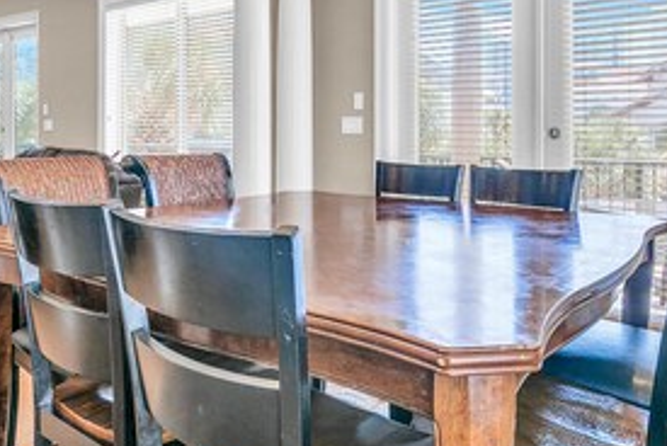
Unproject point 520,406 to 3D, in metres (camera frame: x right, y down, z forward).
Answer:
(0.34, 0.33, 1.27)

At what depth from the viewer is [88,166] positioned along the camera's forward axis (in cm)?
197

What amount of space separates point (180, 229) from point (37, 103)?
6275mm

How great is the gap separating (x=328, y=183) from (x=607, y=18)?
1.78 m

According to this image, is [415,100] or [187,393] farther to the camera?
[415,100]

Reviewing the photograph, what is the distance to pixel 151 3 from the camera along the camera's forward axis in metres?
5.34

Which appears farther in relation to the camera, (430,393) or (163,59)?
(163,59)

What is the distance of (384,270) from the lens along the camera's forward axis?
1.21 meters

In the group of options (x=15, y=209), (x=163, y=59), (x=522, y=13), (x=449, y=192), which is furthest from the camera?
(x=163, y=59)

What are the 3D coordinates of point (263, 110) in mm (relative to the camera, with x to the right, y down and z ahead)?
(-403, -641, 3906)

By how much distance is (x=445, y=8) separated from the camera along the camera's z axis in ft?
12.4

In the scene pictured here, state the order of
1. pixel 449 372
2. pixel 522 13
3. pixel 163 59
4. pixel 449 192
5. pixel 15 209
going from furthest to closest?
1. pixel 163 59
2. pixel 522 13
3. pixel 449 192
4. pixel 15 209
5. pixel 449 372

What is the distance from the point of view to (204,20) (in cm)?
506

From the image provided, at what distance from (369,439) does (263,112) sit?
2967mm

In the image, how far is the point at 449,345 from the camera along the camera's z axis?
2.57 feet

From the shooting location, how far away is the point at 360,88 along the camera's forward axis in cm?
403

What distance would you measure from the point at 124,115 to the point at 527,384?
193 inches

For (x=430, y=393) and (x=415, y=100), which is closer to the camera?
(x=430, y=393)

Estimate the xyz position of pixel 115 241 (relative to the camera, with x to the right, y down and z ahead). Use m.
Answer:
(-0.30, 0.02, 0.95)

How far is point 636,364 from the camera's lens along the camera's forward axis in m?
1.42

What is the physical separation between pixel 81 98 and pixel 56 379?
466 cm

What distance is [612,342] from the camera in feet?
5.15

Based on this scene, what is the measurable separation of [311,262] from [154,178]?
47.2 inches
